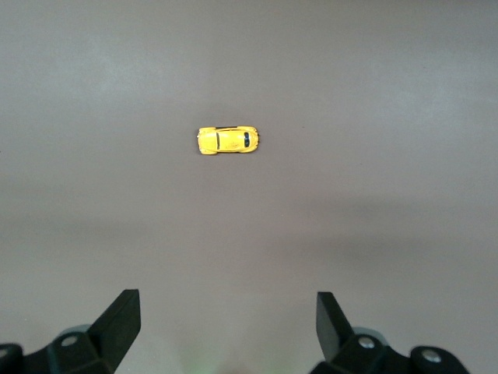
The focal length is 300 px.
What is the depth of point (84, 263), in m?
0.601
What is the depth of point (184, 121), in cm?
54.9
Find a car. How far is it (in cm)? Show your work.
Position in the image: (226, 140)
Opposite edges: (198, 141), (258, 139)
Size in the image = √((258 − 198)² + (141 − 139)²) = 60 px
True size ≈ 10.7 cm
Distance = focal length × true size / size in the image = 300 × 10.7 / 60 = 53.5 cm
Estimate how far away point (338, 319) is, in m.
0.120
